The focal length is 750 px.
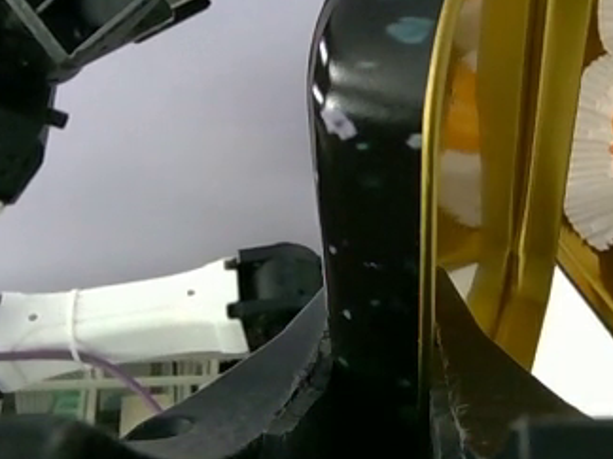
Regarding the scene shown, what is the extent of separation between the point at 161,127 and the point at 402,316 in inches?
31.36

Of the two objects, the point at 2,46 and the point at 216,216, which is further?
the point at 216,216

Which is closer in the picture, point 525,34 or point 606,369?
point 525,34

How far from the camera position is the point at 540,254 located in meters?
0.268

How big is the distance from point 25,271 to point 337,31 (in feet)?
2.997

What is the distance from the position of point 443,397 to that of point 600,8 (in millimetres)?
284

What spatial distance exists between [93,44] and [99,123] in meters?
0.551

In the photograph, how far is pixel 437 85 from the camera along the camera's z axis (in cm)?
7.5

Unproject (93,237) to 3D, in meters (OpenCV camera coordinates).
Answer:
(-0.244, 0.007, 0.917)

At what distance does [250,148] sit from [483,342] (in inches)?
31.36

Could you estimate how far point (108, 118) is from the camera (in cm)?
84.3

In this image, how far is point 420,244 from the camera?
0.082 metres

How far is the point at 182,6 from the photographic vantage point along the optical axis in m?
0.359

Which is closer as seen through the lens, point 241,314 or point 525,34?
point 525,34

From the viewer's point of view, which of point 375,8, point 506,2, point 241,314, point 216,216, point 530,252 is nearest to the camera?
point 375,8

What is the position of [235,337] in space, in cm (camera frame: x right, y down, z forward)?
(-5.2, 8.2, 59.5)

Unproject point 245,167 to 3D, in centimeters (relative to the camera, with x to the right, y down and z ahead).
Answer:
(-6.9, -7.4, 89.5)

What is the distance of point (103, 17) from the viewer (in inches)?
12.02

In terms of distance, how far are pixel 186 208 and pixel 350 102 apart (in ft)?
2.783

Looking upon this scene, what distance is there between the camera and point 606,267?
0.301 metres

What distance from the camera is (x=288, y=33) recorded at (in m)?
0.813

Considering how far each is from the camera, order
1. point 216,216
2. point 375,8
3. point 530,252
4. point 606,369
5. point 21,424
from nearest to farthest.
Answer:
point 21,424 → point 375,8 → point 530,252 → point 606,369 → point 216,216

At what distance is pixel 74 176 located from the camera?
874 millimetres
